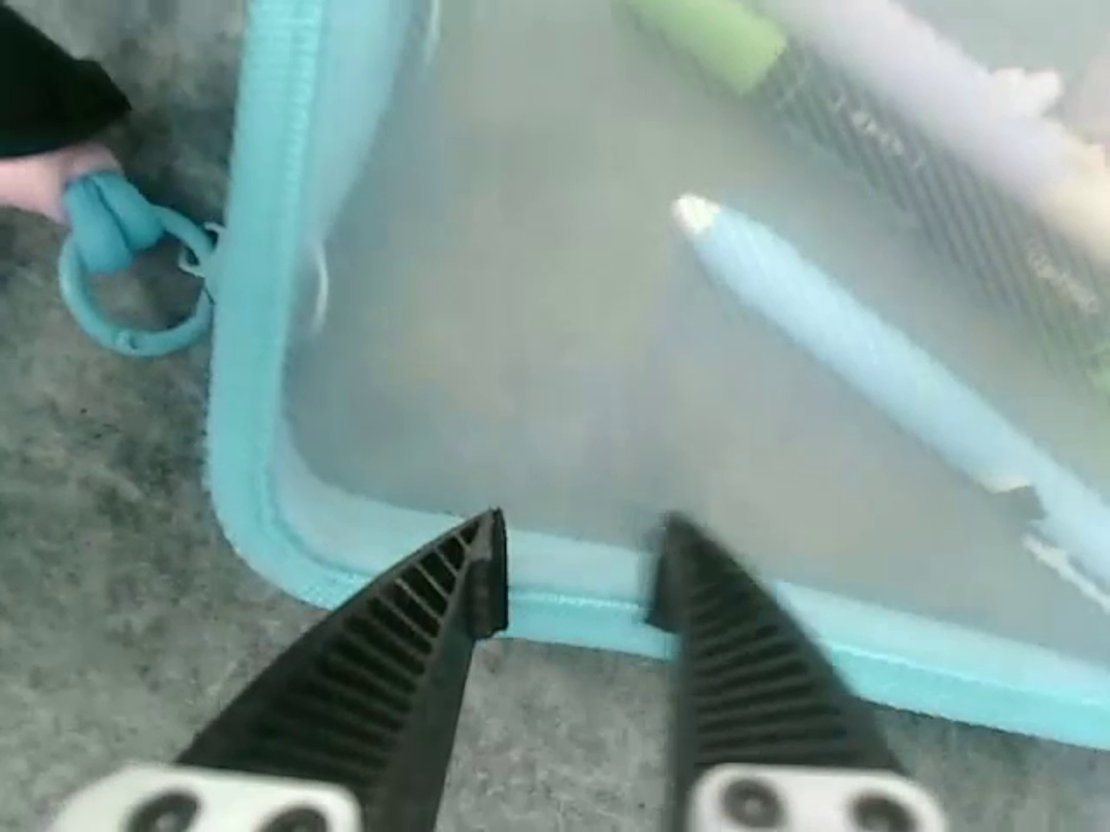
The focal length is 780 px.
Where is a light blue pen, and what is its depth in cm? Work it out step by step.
Position in the image: (869, 373)
Edge pixels: (881, 409), (925, 351)
Size in the image = √((925 - 881)² + (409 - 351)²) = 73 px
True size ≈ 1.3 cm
Depth = focal length · true size / size in the image = 780 · 1.3 / 73 = 13.9 cm
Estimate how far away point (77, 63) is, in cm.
12.6
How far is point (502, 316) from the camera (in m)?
0.137
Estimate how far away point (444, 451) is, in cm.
14.2
